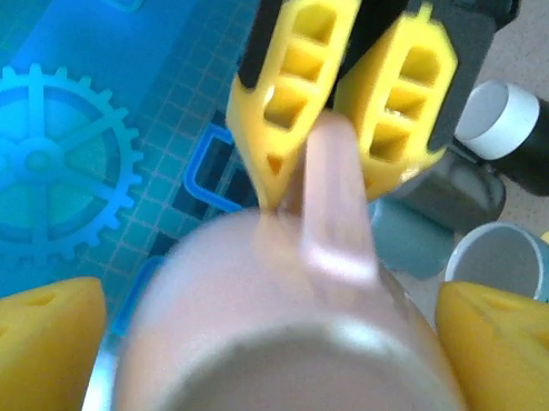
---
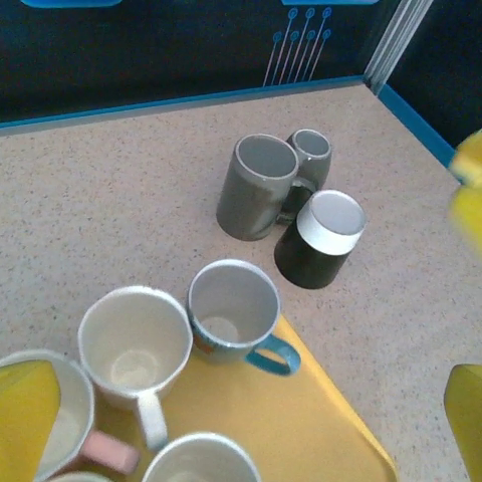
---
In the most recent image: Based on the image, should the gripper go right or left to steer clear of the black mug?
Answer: left
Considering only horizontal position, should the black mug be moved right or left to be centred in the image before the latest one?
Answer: left
